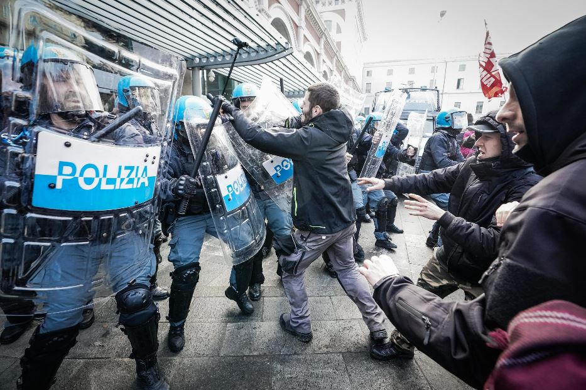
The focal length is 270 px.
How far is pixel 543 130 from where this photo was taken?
0.86 m

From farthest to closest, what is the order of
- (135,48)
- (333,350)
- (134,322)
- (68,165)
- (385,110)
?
(385,110) → (333,350) → (134,322) → (135,48) → (68,165)

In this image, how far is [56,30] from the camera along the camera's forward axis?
3.33ft

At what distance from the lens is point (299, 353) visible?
2.22 meters

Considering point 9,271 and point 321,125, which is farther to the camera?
point 321,125

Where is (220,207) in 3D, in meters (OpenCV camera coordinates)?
(-0.57, 0.10, 2.06)

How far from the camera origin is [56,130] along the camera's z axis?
1.04m

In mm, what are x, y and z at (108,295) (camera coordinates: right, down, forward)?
(-1045, 573, 1506)

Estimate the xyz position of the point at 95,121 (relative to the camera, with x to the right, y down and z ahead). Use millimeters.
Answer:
(-1001, -373, 1341)

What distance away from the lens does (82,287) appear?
1355 millimetres

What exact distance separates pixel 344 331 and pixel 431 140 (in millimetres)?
3693

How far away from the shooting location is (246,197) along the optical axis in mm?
2289

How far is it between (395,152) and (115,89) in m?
4.42

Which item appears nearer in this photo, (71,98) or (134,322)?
(71,98)

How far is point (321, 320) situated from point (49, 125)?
2.55m

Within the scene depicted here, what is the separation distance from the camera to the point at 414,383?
6.44ft

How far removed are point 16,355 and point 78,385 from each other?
0.77 meters

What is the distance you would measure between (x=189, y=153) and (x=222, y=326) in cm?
167

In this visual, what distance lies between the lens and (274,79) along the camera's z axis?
36.2 feet

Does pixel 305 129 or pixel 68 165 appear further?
pixel 305 129

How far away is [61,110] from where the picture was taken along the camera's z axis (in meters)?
1.11

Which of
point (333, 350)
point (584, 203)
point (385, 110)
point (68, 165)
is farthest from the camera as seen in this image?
point (385, 110)

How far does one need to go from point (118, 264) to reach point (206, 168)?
87 cm
